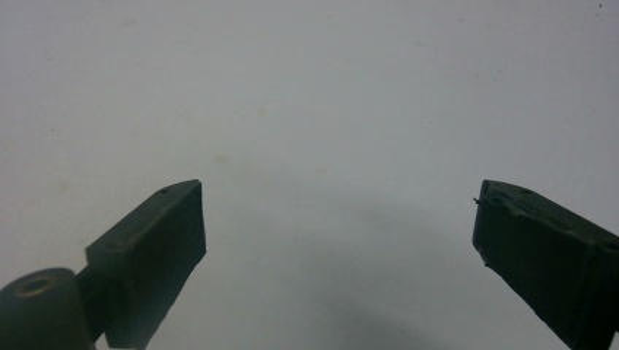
Less than 10 inches between the lens and the spot at column 216, row 218?
=> yes
Less than 5 inches between the lens and the spot at column 571, row 146?
=> no
Less than 2 inches between the lens and the spot at column 558, row 290?
=> no
Less than 10 inches between the lens and the spot at column 450, row 102?
=> yes
Less than 6 inches between the lens and the spot at column 298, row 43?
=> no
